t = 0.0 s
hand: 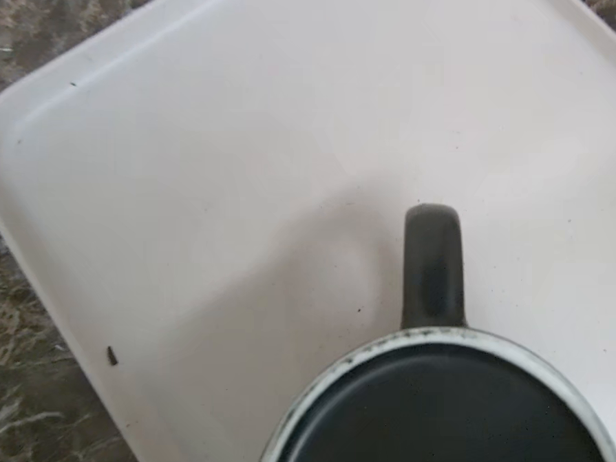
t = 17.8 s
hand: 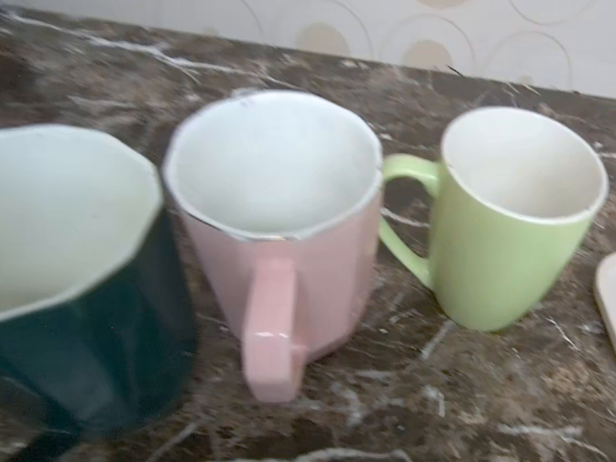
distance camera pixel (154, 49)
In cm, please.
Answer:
The distance from the camera to pixel (154, 49) is 47.7 cm.
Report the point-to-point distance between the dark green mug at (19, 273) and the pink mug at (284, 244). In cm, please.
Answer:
The distance from the dark green mug at (19, 273) to the pink mug at (284, 244) is 12.1 cm.
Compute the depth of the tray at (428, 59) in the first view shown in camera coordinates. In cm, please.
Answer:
From where the picture was taken, the tray at (428, 59) in the first view shown is about 23.2 cm away.
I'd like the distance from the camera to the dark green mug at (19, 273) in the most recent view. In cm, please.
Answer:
The dark green mug at (19, 273) in the most recent view has a depth from the camera of 22.9 cm.
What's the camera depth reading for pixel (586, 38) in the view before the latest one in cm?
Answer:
The distance from the camera to pixel (586, 38) in the view before the latest one is 21.4 cm.
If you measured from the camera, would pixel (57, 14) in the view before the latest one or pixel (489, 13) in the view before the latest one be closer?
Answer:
Between pixel (489, 13) in the view before the latest one and pixel (57, 14) in the view before the latest one, the nearer to the camera turns out to be pixel (489, 13) in the view before the latest one.
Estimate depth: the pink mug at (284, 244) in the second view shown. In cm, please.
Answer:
Along the camera's viewing axis, the pink mug at (284, 244) in the second view shown is 17.2 cm out.
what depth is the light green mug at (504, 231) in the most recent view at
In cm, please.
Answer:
Measured from the camera, the light green mug at (504, 231) in the most recent view is 19.1 cm away.
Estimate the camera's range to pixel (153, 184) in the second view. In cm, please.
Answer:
Pixel (153, 184) in the second view has a depth from the camera of 18.6 cm.
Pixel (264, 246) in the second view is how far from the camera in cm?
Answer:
The z-distance from the camera to pixel (264, 246) in the second view is 17.3 cm.
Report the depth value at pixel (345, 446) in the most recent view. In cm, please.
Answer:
Pixel (345, 446) in the most recent view is at a depth of 22.9 cm.
